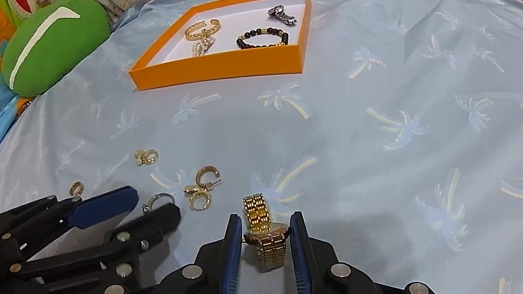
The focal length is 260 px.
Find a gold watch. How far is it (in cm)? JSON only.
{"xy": [265, 235], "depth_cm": 11.9}
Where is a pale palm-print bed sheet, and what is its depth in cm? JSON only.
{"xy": [432, 139], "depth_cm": 15.8}
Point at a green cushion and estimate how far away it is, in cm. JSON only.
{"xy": [64, 31], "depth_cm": 45.4}
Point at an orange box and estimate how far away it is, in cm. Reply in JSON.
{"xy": [240, 14], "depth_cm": 37.5}
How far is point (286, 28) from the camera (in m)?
0.309
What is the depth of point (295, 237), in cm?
10.0
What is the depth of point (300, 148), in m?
0.180
